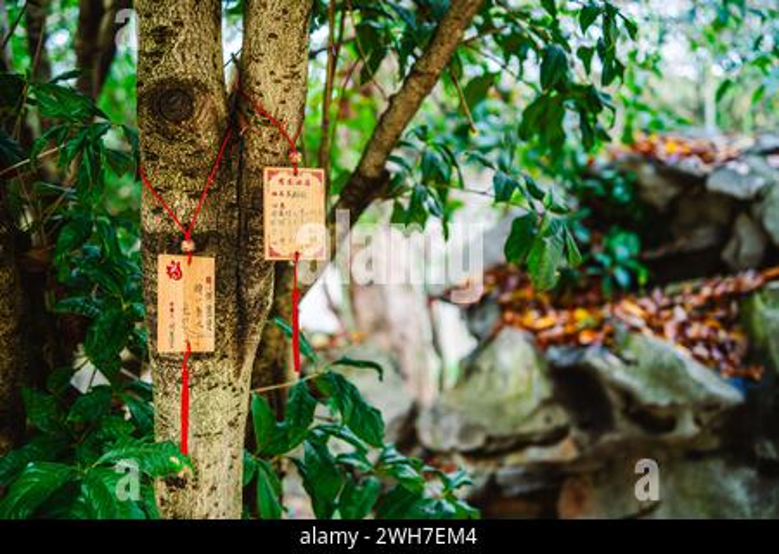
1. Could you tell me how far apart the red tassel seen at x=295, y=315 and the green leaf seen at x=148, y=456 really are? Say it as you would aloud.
Twenty-four centimetres
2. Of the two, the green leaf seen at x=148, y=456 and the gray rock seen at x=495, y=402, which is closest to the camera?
The green leaf
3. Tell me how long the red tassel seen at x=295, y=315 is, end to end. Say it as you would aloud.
Twelve centimetres
